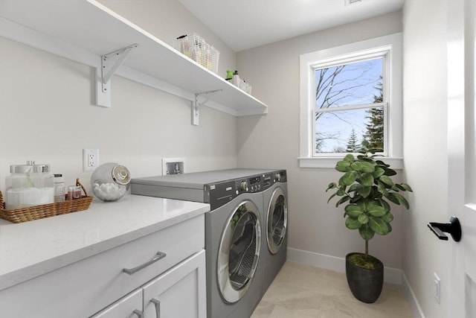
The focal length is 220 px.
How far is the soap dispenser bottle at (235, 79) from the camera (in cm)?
196.9
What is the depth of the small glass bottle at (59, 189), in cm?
92.8
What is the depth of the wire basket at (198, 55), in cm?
144.4
